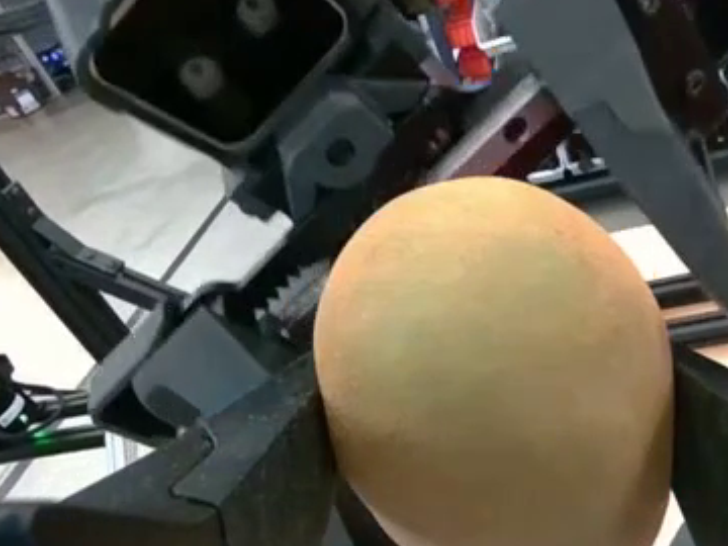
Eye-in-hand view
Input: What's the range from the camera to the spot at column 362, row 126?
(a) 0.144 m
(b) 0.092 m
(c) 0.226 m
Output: a
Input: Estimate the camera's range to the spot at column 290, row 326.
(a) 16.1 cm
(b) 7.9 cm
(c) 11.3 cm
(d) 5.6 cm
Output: a
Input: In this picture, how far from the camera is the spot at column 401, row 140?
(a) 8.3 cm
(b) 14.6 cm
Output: b
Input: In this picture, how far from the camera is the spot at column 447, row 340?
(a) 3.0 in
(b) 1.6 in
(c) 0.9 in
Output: a
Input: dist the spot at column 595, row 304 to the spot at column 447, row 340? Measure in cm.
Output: 1.9 cm
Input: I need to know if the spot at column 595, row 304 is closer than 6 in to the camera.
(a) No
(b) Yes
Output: b
